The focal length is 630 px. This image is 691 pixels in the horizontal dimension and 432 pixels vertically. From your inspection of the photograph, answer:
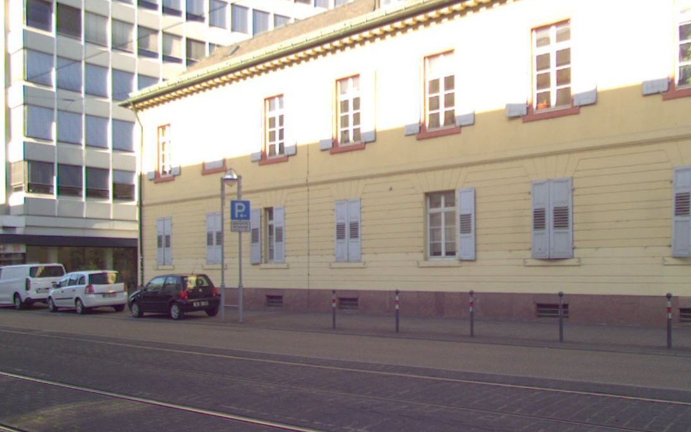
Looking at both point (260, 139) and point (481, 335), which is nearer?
point (481, 335)

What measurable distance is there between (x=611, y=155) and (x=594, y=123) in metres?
0.94

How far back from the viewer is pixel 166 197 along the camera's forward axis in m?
27.8

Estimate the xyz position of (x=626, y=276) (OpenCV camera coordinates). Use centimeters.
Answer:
(681, 141, 1521)

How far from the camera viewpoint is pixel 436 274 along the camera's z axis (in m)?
18.7

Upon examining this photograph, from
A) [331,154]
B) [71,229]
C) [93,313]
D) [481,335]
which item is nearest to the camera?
[481,335]

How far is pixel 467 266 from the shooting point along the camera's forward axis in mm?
18033

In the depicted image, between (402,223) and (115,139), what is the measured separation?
28.7 m

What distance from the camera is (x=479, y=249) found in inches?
702

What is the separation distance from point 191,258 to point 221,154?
14.7ft

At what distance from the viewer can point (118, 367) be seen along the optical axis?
31.4 ft

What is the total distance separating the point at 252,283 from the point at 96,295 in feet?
19.2

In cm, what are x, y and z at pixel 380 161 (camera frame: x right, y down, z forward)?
(111, -166, 2030)

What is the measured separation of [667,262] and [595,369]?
6801 millimetres

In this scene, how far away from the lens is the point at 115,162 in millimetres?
41934

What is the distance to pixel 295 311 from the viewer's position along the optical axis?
2236 cm

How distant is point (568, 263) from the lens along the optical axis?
1612 centimetres

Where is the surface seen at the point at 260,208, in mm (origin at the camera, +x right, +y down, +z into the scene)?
(-3177, -273, 23853)

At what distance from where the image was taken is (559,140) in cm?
1651

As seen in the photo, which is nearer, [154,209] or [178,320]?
[178,320]

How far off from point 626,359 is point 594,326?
494 cm

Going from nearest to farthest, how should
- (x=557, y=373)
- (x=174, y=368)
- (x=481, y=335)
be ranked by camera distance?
(x=557, y=373), (x=174, y=368), (x=481, y=335)

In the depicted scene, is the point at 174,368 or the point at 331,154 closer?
the point at 174,368
